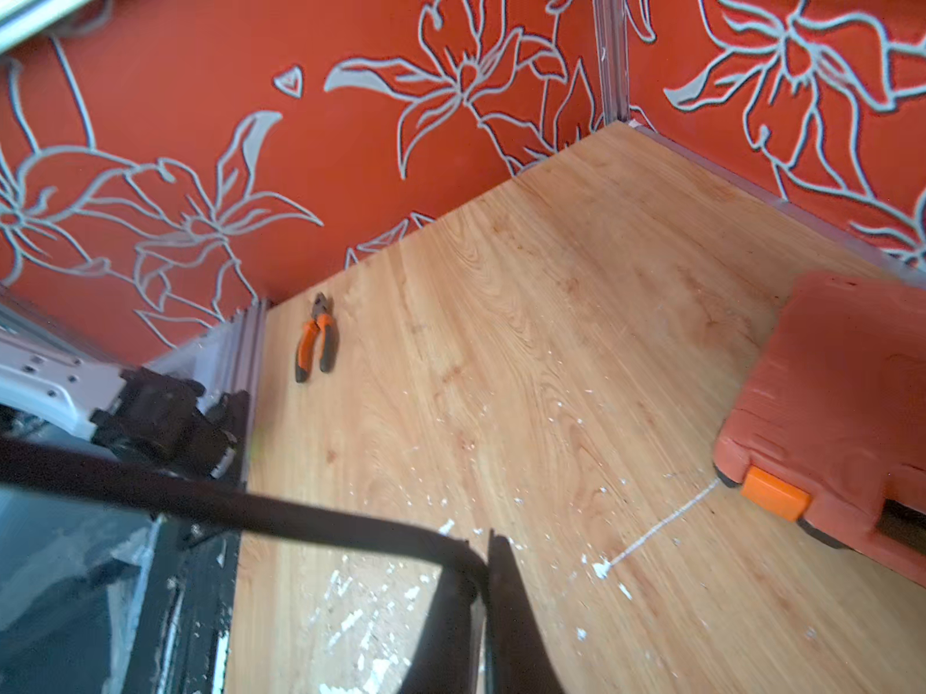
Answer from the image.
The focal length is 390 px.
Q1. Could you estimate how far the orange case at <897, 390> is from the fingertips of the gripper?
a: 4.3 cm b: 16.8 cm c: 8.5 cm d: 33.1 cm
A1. d: 33.1 cm

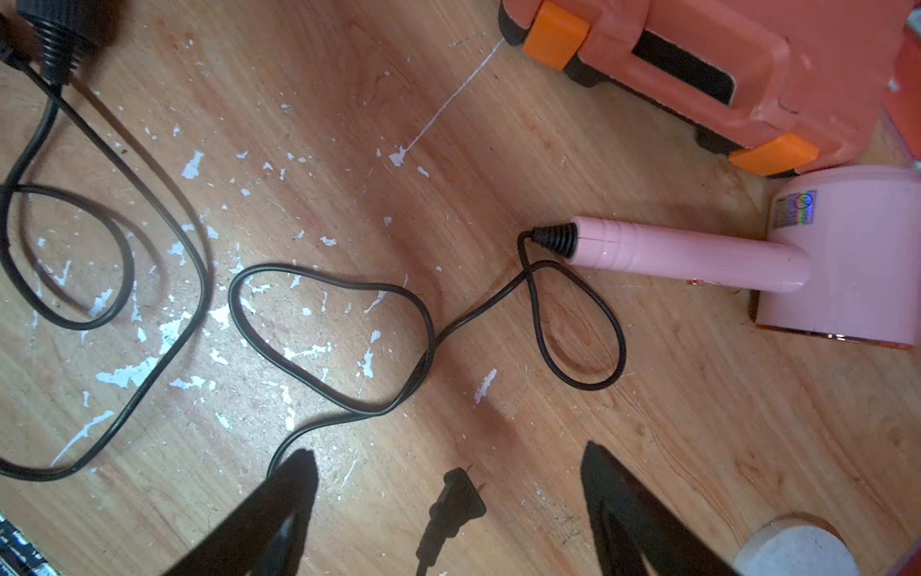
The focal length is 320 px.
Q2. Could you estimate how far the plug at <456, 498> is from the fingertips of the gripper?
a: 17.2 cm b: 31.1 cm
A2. a: 17.2 cm

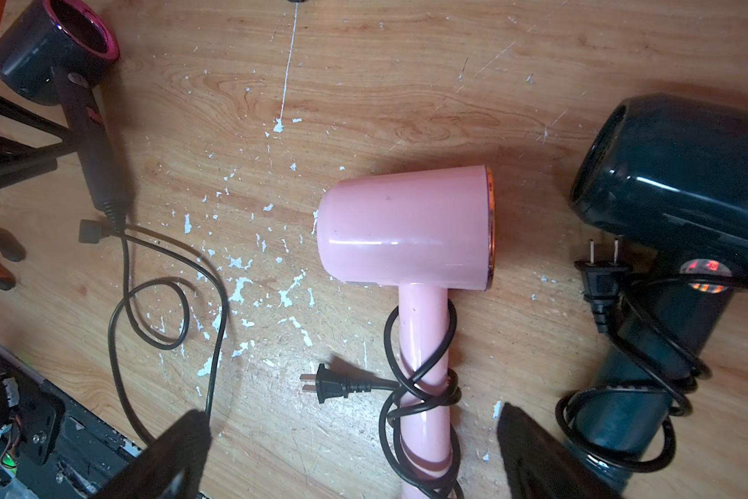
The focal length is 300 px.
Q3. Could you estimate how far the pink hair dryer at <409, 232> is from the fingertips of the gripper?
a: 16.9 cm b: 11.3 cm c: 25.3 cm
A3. b: 11.3 cm

